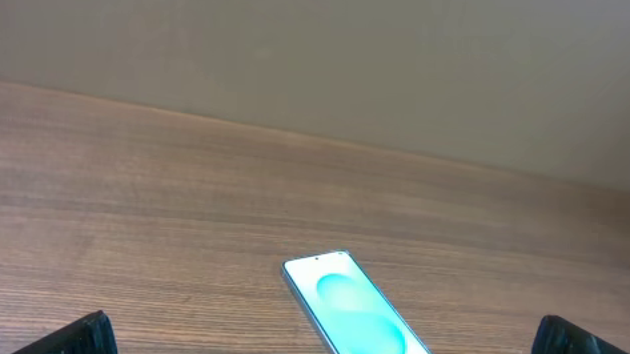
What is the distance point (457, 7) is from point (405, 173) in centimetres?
23.2

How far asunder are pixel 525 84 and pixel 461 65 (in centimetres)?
11.3

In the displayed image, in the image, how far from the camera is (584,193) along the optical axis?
70.7 centimetres

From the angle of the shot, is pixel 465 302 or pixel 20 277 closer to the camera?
pixel 20 277

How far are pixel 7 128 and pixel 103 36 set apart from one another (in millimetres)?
157

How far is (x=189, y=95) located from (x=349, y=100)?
22.0cm

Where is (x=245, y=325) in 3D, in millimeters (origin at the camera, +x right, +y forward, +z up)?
(-50, 312, -107)

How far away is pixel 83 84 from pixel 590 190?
2.646 ft

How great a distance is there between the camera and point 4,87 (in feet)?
1.779

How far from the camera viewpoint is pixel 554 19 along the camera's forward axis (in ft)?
1.940

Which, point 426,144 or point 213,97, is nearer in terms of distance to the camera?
point 213,97

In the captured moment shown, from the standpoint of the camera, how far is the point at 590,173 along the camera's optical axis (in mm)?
745

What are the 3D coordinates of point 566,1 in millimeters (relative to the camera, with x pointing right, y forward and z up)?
(346, 580, 241)

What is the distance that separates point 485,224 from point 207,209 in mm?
337

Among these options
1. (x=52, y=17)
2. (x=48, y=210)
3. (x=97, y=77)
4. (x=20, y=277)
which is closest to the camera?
(x=20, y=277)

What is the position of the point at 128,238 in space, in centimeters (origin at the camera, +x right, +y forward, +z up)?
(-15.5, 36.3, -5.2)

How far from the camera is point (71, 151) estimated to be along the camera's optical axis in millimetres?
456

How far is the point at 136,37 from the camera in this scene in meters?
0.545

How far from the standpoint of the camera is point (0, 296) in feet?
0.944

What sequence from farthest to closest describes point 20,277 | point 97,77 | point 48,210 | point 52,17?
1. point 97,77
2. point 52,17
3. point 48,210
4. point 20,277

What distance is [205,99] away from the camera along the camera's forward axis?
59.6 centimetres

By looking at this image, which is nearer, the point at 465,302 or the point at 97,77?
the point at 465,302

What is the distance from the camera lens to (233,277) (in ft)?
1.156
